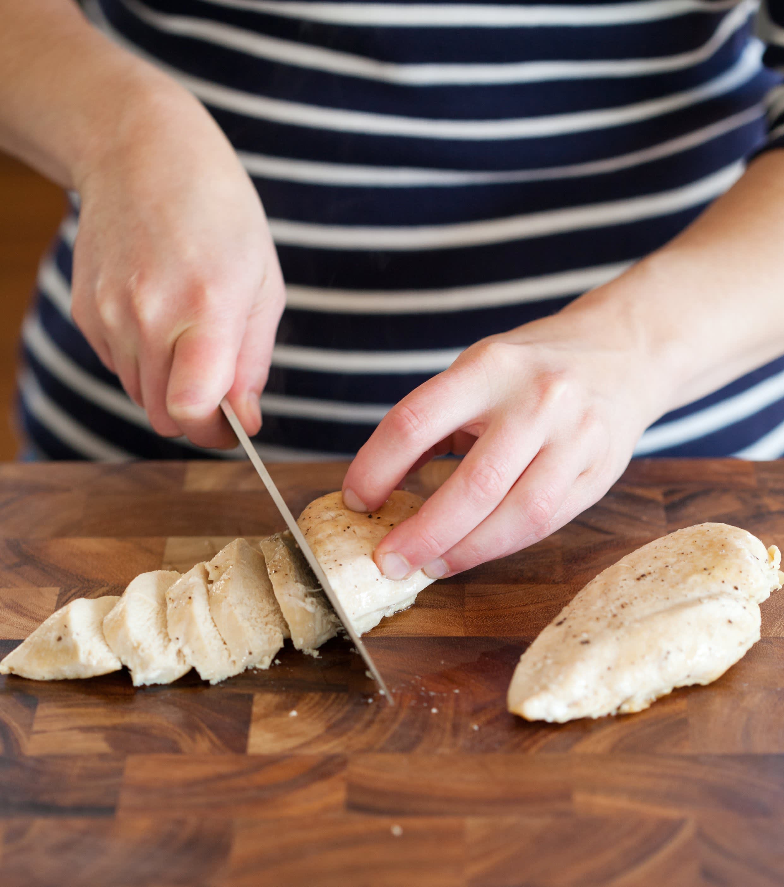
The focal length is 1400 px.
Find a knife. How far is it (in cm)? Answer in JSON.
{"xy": [303, 544], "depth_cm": 64.8}
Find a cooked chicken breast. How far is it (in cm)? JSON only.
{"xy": [355, 555], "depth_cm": 66.1}
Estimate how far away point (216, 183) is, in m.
0.707
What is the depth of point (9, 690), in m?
0.649
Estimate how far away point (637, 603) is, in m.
0.644
